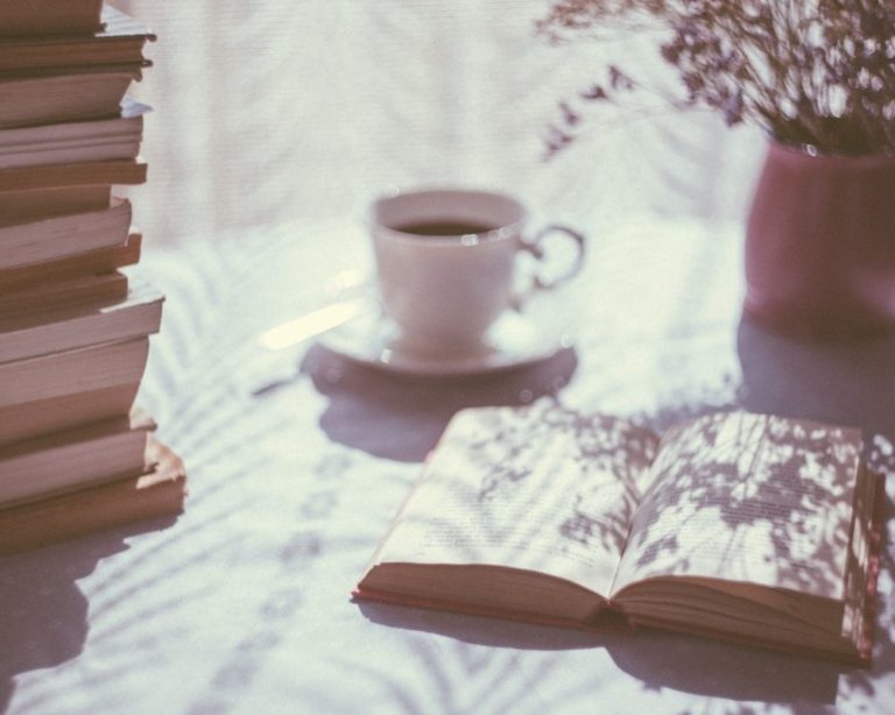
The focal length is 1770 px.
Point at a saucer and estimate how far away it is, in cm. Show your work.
Position in the image: (411, 360)
Endpoints: (318, 341), (570, 346)
Size in pixels = √((570 − 318)² + (346 − 341)²) = 252 px
Actual size ≈ 14.4 cm
Distance from the camera = focal length × actual size ÷ size in pixels = 1770 × 14.4 ÷ 252 = 101.1 cm
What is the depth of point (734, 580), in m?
0.762
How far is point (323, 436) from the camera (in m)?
0.936
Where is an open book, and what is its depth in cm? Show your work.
Position in the image: (643, 528)
Endpoints: (396, 518), (876, 537)
Size in pixels = √((876 − 396)² + (537 − 518)²) = 480 px
Actual size ≈ 22.0 cm
Distance from the camera = focal length × actual size ÷ size in pixels = 1770 × 22.0 ÷ 480 = 81.1 cm
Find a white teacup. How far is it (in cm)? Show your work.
Position in the image: (456, 263)
Endpoints: (379, 275), (584, 242)
Size in pixels = √((584 − 379)² + (275 − 242)²) = 208 px
Actual size ≈ 11.8 cm
Distance from the camera = focal length × actual size ÷ size in pixels = 1770 × 11.8 ÷ 208 = 100.4 cm
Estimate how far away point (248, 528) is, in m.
0.855
